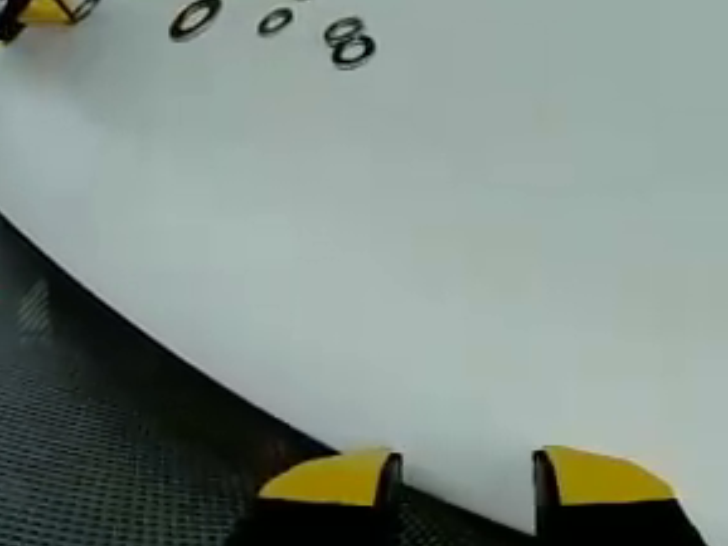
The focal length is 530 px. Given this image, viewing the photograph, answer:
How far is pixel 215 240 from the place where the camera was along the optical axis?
0.19 meters

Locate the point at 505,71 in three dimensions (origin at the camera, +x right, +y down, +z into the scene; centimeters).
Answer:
(5.1, -7.4, 18.0)

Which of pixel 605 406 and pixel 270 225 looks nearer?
pixel 605 406

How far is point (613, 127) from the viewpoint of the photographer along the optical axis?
0.15m

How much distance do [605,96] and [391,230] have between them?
0.285 feet

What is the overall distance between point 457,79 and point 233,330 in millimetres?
121

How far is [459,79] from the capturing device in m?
0.18

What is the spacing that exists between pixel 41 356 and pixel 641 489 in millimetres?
228

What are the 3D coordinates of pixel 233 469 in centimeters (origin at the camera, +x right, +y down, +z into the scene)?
(-4.1, 6.0, 15.2)

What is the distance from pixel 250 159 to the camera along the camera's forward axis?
0.20 metres

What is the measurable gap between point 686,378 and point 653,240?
4.2cm

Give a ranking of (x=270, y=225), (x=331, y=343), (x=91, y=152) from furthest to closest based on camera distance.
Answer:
(x=91, y=152)
(x=270, y=225)
(x=331, y=343)

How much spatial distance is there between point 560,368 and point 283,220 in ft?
0.35

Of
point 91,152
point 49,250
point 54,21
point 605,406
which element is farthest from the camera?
point 54,21

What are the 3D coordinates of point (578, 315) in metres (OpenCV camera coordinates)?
(0.058, 0.012, 0.135)

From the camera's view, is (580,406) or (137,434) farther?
(137,434)

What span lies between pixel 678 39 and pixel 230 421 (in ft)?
0.68

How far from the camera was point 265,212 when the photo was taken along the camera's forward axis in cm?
18.9

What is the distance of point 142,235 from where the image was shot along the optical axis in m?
0.21

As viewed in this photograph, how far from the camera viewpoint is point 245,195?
0.20 metres

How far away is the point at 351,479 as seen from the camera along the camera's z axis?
101 mm

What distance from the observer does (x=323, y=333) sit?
0.16m
